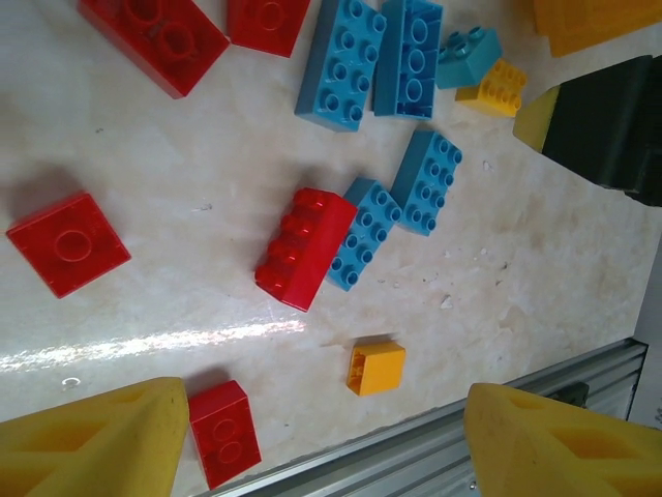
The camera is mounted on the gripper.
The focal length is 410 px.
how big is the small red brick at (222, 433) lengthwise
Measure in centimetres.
5.2 centimetres
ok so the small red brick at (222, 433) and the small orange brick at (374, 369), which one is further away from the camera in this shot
the small orange brick
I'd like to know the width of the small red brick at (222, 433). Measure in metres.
0.032 metres
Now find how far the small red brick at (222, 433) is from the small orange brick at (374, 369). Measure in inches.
4.5 inches
